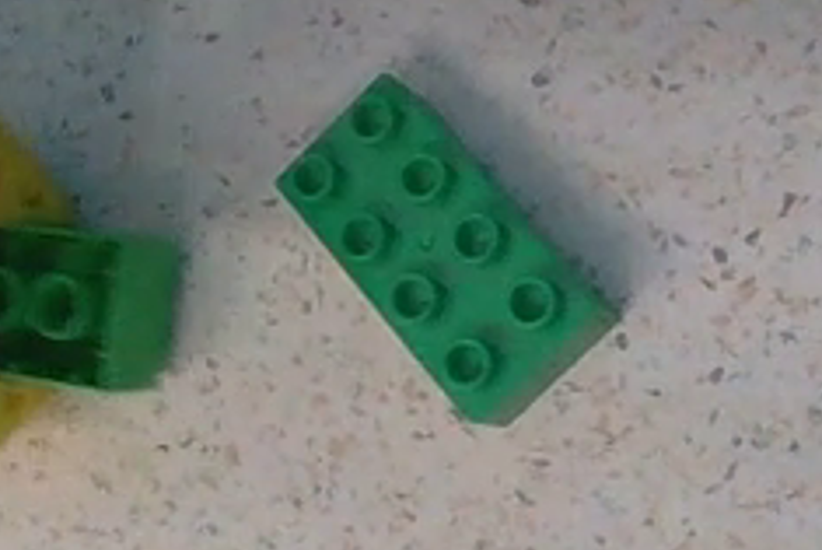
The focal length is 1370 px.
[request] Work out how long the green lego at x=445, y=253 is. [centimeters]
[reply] 7 centimetres.
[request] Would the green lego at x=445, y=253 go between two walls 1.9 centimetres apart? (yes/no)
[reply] No.
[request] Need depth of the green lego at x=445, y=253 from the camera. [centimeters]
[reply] 26 centimetres.
